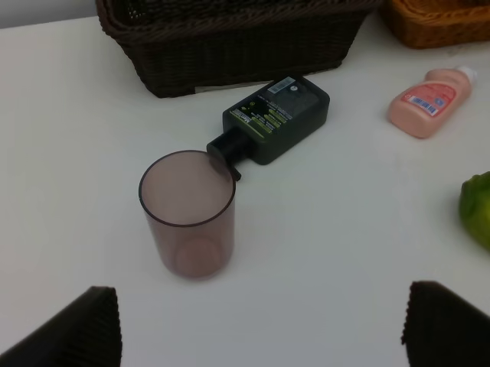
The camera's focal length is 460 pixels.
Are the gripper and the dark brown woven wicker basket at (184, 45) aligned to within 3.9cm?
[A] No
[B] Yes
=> [A] No
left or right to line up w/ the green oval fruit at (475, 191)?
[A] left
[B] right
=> [B] right
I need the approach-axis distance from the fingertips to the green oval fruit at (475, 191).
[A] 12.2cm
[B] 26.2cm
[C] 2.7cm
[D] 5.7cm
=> [B] 26.2cm
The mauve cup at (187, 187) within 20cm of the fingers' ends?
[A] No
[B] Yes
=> [A] No
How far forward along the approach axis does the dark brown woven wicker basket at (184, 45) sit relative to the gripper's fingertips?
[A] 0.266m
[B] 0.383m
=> [B] 0.383m
